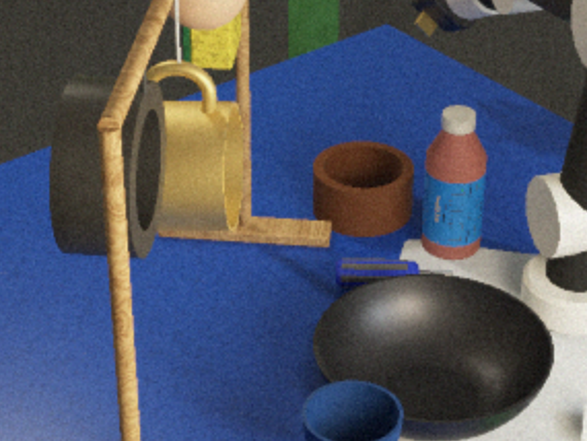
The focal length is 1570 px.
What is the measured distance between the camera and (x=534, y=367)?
126.1cm

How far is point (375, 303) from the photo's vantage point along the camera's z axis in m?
1.321

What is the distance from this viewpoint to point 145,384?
129.8cm

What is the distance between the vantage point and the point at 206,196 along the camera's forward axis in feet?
3.478

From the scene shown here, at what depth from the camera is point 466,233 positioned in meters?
1.432

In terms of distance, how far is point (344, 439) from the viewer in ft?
3.862

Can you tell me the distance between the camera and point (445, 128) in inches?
54.72

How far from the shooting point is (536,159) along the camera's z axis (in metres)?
1.595
